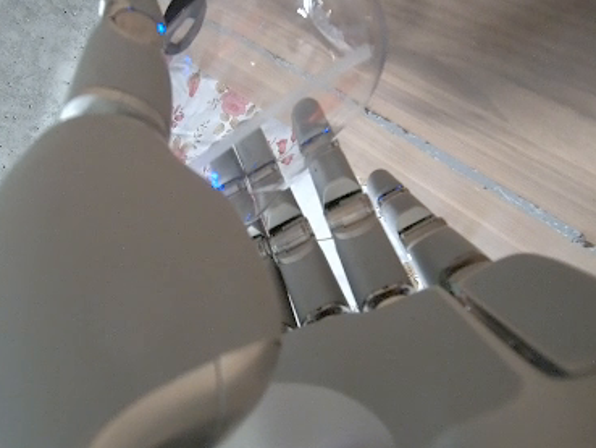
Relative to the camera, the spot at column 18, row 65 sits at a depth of 68 cm.
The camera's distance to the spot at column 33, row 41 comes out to 67 cm.
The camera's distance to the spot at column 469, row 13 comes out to 12 cm.
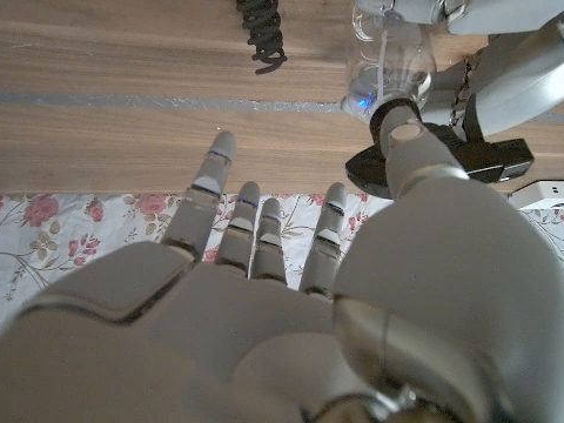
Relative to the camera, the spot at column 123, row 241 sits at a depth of 56 cm.
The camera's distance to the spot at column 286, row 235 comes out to 58 cm.
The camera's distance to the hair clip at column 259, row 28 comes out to 22 cm.
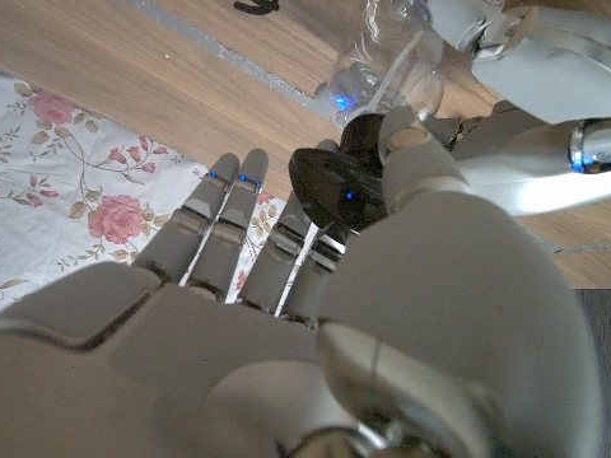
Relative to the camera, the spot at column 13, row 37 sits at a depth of 32 cm.
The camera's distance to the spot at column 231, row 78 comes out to 32 cm.
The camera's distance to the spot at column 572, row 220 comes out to 44 cm.
